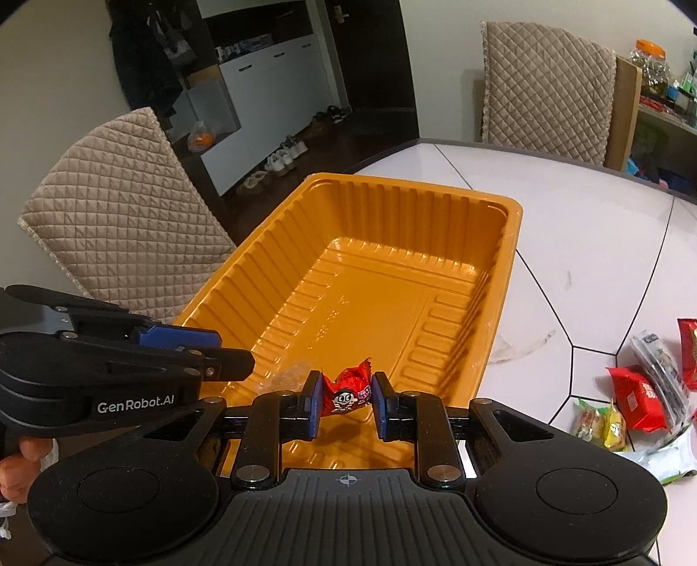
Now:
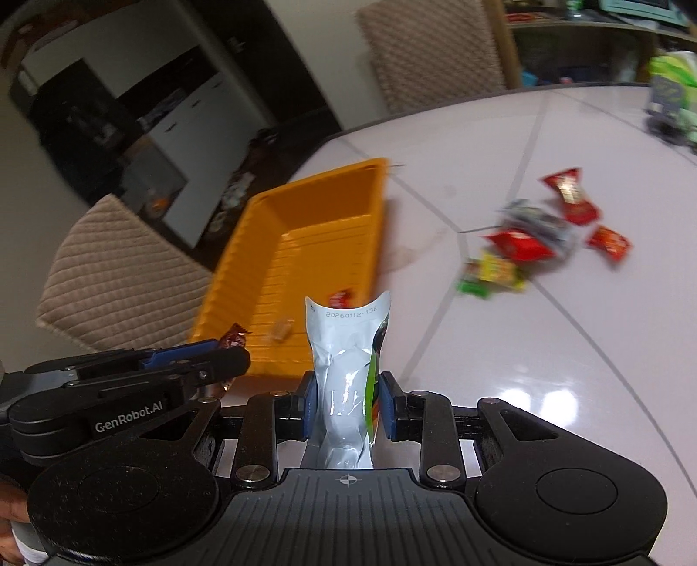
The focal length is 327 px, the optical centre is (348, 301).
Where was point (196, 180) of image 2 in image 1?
[248, 129]
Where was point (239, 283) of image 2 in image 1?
[252, 288]
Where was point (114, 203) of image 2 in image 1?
[150, 119]
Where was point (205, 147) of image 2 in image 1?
[271, 101]
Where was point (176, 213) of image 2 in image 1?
[215, 155]
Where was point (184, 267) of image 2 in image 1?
[199, 217]
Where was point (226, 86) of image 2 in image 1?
[314, 50]
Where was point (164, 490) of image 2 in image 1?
on the gripper
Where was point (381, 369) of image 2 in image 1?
hidden
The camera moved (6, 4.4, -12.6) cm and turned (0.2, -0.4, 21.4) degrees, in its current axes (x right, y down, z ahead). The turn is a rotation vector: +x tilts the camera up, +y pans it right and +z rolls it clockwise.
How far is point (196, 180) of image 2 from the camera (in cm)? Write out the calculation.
Same point in image 1: (248, 129)
Lens distortion: too large to triangulate
Estimated depth ~ 208.4 cm
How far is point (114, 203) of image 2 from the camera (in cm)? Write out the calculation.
Same point in image 1: (150, 119)
Lens distortion: too large to triangulate
Estimated depth ~ 74.1 cm
